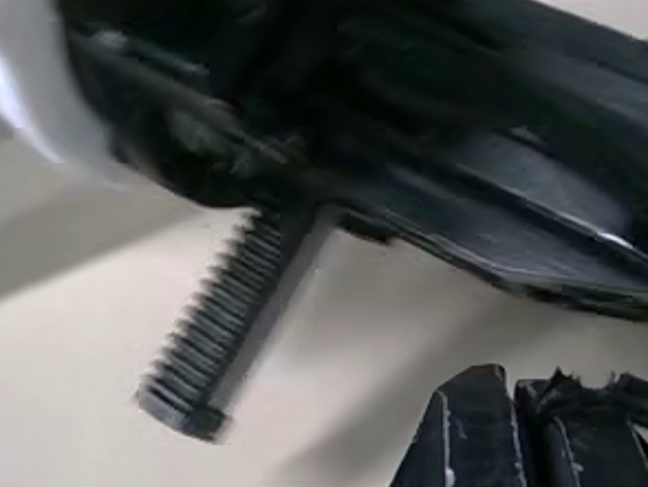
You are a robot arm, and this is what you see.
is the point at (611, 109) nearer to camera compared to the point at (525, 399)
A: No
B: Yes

A

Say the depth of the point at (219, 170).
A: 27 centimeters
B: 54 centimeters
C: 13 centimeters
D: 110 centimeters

C

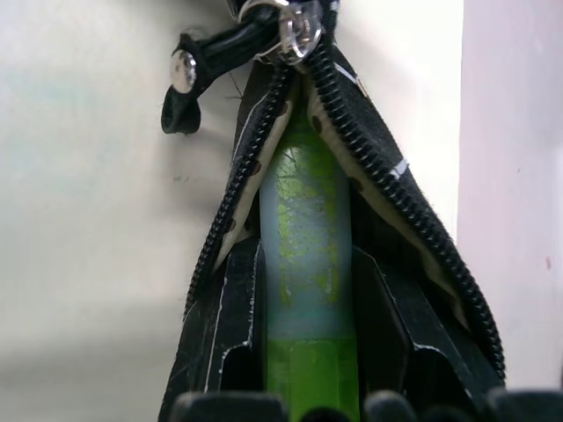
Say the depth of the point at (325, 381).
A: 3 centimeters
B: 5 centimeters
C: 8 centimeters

C

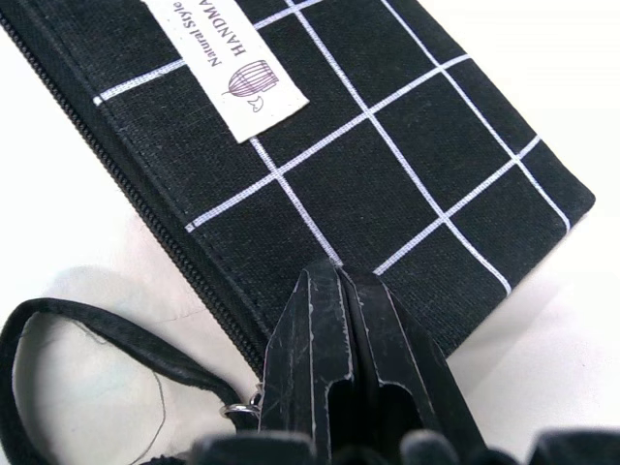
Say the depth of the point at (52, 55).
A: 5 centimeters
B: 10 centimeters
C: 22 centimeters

B

